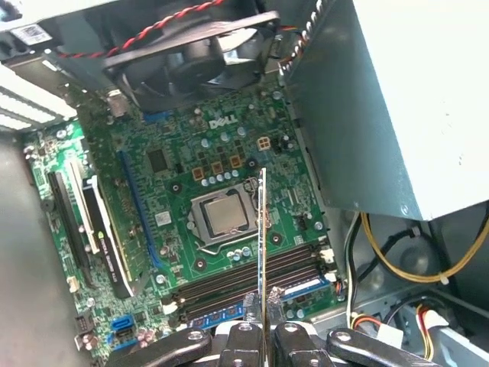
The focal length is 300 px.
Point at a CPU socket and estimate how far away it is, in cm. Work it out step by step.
Position in the image: (223, 214)
Edge pixels: (195, 225), (252, 206)
Apparent size = √((252 - 195)² + (225 - 206)²) = 60 px
True size ≈ 5.5 cm
Distance = focal length × true size / apparent size = 300 × 5.5 / 60 = 27.5 cm
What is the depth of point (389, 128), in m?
0.157
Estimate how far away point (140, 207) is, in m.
0.273
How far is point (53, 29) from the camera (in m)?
0.136
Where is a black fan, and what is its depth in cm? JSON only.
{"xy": [209, 53], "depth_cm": 17.5}
